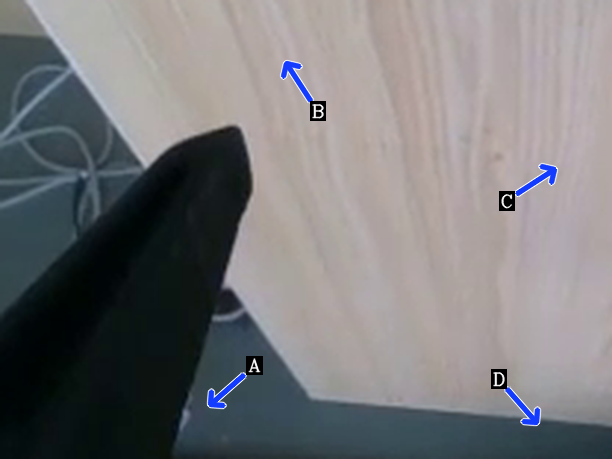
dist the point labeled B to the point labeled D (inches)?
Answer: 26.5
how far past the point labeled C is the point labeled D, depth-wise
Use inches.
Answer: 20.1
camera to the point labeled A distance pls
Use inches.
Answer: 44.7
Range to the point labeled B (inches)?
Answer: 19.3
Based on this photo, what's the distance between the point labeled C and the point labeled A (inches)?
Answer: 26.8
